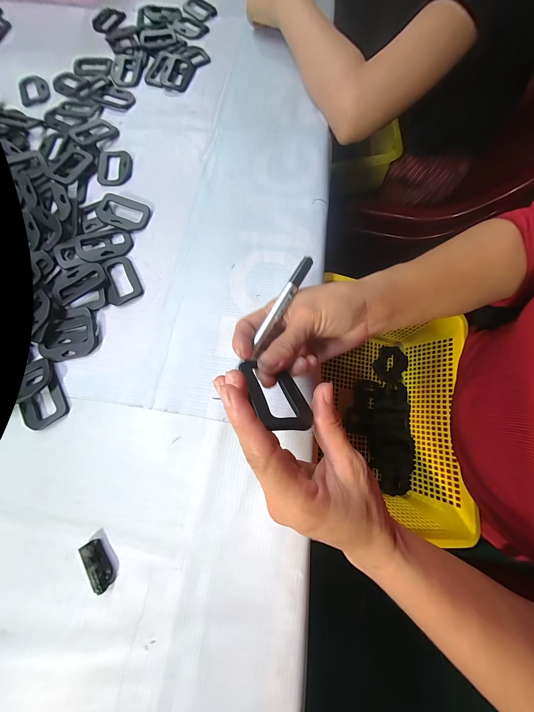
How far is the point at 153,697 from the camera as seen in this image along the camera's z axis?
7.00 inches

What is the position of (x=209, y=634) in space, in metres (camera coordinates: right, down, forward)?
(-0.045, 0.215, 0.187)

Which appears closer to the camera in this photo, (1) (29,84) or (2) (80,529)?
(2) (80,529)

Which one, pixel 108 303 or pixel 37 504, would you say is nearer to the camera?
pixel 37 504

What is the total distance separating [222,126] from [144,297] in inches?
11.03

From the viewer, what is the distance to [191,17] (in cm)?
41.5

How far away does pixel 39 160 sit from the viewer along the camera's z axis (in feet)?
1.06

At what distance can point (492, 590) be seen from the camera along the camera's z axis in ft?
0.60

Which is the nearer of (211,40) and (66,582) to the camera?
(66,582)

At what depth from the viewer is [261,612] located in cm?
19.2

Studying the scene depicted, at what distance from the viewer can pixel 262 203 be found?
0.31 metres

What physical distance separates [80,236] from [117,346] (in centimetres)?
14.7

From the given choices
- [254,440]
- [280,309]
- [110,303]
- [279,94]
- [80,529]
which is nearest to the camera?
[254,440]

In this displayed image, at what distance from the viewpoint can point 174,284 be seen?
279 millimetres

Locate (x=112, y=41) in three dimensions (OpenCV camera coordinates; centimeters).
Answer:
(-25.5, -51.9, 39.9)

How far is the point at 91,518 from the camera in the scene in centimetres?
21.7

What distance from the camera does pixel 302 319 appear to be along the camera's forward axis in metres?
0.18

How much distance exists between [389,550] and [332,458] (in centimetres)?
6.8

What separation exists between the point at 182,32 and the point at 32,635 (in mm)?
801

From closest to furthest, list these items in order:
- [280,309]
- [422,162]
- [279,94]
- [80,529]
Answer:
[280,309]
[80,529]
[279,94]
[422,162]

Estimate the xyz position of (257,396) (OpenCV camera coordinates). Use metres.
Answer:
(-0.006, 0.025, 0.148)

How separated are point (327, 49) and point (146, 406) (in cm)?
49.5

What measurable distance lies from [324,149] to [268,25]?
25.7 cm
